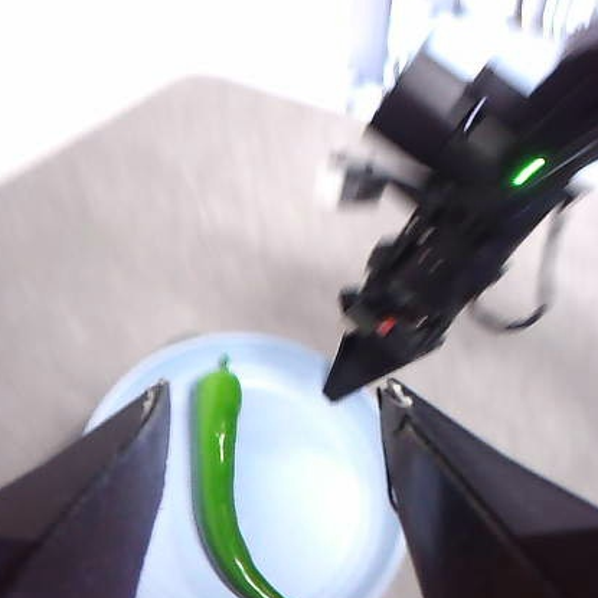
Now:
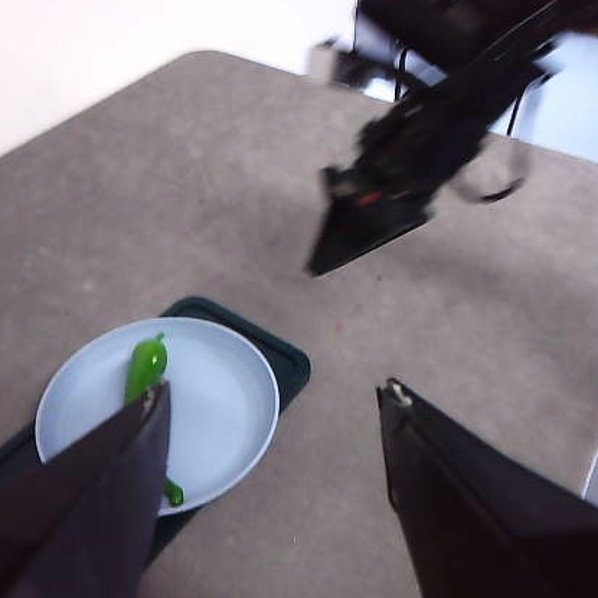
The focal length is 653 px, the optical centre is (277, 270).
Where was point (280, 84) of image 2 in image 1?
[278, 108]
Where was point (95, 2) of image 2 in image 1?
[85, 26]
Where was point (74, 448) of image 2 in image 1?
on the gripper
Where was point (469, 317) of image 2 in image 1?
[489, 361]
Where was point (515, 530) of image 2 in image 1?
on the gripper
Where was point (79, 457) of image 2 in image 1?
on the gripper
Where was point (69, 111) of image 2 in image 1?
[58, 140]
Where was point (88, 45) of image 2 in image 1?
[77, 71]
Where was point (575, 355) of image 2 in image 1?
out of view
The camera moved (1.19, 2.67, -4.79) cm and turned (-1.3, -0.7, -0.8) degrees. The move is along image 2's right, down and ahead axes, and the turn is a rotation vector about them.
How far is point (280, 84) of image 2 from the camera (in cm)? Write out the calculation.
In image 1: (278, 108)
Lens distortion: small
With the camera's turn undone = (278, 108) rotated by (1.3, 0.7, 0.8) degrees = (288, 92)
Disparity in x = 288 - 280 = 8 px, too small to triangulate
Depth: about 104.9 cm
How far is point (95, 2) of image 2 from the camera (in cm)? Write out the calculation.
In image 1: (85, 26)
Lens distortion: small
With the camera's turn undone = (85, 26) rotated by (1.3, 0.7, 0.8) degrees = (96, 7)
Disparity in y = 7 - 2 = 5 px, too small to triangulate
Depth: about 92.4 cm
